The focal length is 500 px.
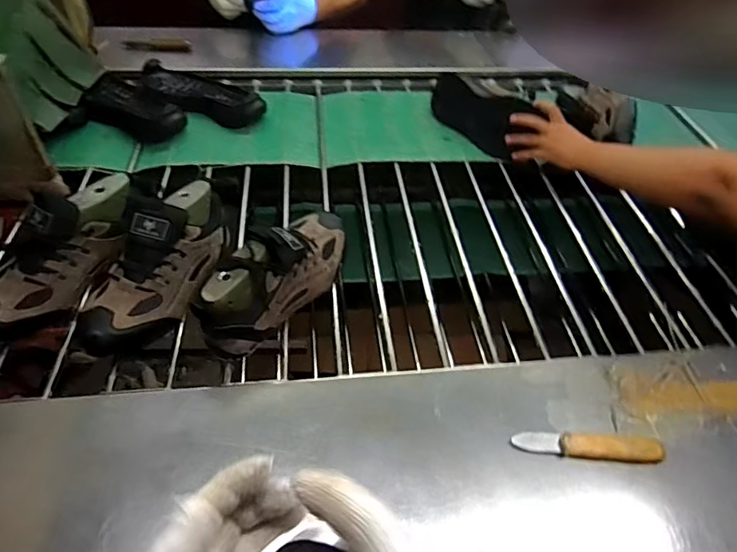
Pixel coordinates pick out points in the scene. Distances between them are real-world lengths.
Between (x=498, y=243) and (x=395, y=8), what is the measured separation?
117.7 cm

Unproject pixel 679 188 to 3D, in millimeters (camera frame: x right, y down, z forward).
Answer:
(465, -131, 756)

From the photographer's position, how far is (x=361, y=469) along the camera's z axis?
1.744ft

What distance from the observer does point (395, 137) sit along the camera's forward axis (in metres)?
1.032

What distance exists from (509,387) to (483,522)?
0.162 meters

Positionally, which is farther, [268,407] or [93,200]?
[93,200]

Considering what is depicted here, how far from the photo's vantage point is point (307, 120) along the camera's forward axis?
3.456ft

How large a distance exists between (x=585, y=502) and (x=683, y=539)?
90mm

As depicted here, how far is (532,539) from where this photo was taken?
1.591 ft

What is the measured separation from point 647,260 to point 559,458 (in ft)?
2.129

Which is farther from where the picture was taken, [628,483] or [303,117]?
[303,117]

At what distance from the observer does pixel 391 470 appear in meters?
0.533

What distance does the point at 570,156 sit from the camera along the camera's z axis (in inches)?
34.95

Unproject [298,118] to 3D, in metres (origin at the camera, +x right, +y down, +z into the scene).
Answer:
(-0.147, -0.329, 1.051)

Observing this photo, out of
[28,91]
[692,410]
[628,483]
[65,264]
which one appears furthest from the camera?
[28,91]

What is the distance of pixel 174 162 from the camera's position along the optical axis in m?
0.920

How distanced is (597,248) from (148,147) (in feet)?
3.467

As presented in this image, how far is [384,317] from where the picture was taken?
2.328ft

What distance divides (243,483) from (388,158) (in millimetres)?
749

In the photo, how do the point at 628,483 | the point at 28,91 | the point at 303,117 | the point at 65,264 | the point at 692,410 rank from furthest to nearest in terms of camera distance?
the point at 303,117, the point at 28,91, the point at 65,264, the point at 692,410, the point at 628,483

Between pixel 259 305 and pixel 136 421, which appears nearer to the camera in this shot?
pixel 136 421

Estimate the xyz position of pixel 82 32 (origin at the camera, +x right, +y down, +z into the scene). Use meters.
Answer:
(-0.636, -0.543, 1.122)

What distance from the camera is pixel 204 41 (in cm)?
127.9
